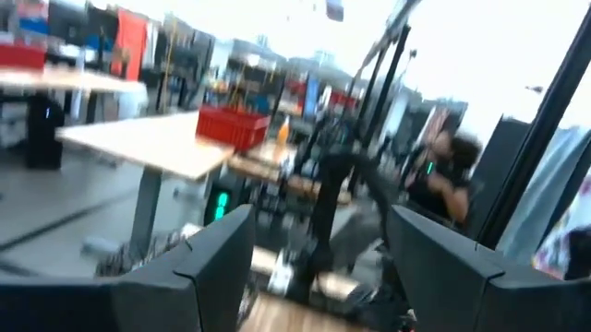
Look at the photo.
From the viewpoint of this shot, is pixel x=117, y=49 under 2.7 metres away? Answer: no
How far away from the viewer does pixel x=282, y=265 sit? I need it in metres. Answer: 0.895 metres
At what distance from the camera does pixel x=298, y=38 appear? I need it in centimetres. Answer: 495.7 centimetres
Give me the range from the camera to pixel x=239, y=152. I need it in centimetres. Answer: 210.6 centimetres
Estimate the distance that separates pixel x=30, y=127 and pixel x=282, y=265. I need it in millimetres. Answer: 3244 millimetres
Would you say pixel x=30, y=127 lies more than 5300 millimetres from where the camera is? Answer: no
